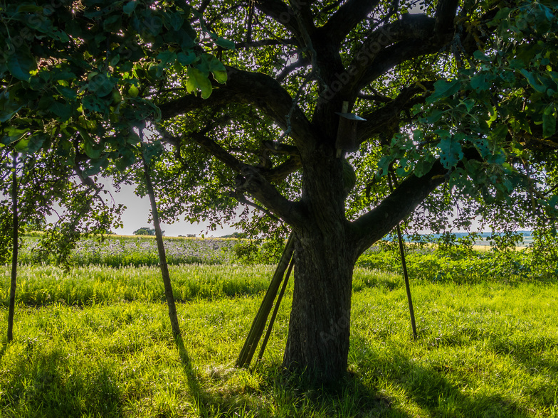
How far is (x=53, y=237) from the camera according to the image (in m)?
6.43

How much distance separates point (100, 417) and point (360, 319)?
552 centimetres

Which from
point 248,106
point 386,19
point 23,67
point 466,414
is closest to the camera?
point 23,67

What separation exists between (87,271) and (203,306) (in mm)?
5150

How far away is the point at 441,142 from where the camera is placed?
153cm

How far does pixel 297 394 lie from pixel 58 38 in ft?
13.9

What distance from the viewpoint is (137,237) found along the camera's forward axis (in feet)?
100

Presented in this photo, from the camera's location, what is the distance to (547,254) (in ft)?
30.3

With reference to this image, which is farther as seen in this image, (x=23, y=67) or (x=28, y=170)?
(x=28, y=170)

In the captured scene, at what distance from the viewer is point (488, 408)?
4031 mm

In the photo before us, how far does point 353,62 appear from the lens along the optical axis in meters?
4.31

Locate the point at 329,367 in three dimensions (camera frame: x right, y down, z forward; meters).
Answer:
(0.68, 2.12, 4.72)

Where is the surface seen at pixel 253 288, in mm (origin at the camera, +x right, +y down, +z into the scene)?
(-798, 2552, 11560)

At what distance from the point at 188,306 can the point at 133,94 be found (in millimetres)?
8038

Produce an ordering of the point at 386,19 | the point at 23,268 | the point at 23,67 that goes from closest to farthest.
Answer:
the point at 23,67, the point at 386,19, the point at 23,268

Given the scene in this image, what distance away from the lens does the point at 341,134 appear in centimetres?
463

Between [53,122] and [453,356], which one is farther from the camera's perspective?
[453,356]

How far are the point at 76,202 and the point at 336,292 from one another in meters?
4.34

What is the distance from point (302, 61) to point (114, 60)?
4093 mm

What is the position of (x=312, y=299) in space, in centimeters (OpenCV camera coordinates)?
(46, 122, 477)

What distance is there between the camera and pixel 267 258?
7429 millimetres

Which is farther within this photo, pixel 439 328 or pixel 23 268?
pixel 23 268

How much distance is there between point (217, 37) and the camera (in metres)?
1.54
